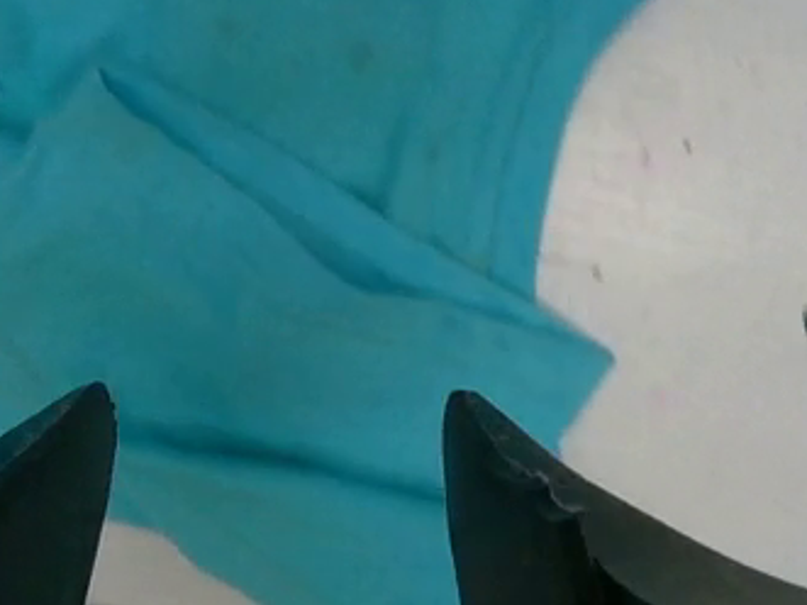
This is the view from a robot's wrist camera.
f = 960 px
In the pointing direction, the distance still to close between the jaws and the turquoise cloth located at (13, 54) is 4.7 inches.
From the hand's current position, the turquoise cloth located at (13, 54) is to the left.
